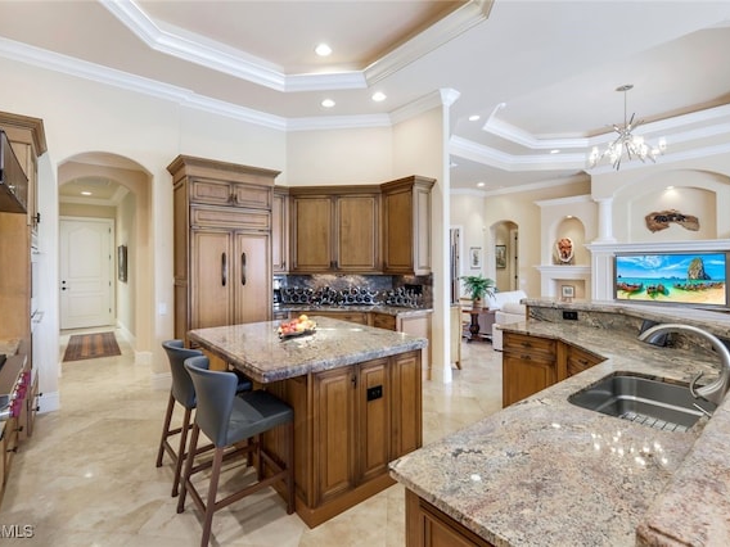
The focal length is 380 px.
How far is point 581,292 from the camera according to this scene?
26.6 ft

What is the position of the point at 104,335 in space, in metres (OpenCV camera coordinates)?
(-5.28, 1.27, 7.53)

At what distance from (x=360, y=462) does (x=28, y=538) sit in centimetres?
181

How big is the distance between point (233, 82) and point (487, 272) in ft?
24.4

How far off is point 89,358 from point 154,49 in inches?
181

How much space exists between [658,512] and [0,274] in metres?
3.78

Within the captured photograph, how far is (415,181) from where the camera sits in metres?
4.52

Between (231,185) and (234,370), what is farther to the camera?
(231,185)

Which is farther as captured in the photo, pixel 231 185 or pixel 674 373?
pixel 231 185

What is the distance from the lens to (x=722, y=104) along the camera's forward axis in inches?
217

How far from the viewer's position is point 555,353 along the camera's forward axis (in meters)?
2.84

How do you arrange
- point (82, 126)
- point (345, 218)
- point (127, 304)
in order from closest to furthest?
point (82, 126)
point (345, 218)
point (127, 304)

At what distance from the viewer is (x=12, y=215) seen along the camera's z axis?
8.93 feet

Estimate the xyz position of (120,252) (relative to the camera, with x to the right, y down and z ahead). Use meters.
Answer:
(-5.29, -0.46, 8.02)

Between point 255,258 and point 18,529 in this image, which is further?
point 255,258

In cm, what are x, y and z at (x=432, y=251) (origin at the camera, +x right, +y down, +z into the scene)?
(84, -28, 475)

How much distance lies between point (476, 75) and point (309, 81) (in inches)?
73.7

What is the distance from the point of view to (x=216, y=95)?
458 cm

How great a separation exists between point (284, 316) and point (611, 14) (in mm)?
4343

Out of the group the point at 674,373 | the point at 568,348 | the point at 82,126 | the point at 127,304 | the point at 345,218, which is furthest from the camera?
the point at 127,304

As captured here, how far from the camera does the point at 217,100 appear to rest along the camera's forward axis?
471 centimetres

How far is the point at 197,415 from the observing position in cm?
205

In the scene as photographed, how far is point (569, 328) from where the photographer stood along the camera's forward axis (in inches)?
122
